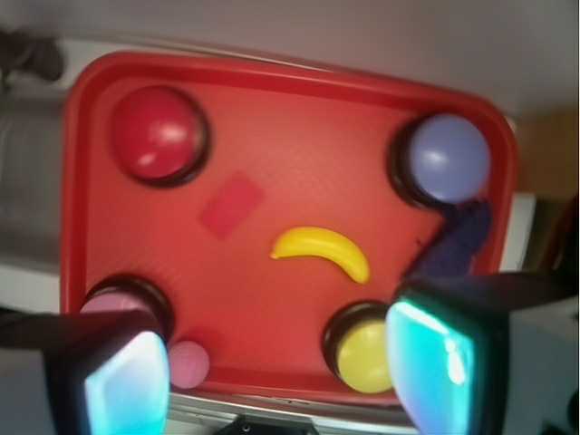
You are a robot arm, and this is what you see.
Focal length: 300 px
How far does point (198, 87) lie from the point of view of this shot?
24.6 cm

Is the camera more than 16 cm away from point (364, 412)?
Yes

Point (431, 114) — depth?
26.1 cm

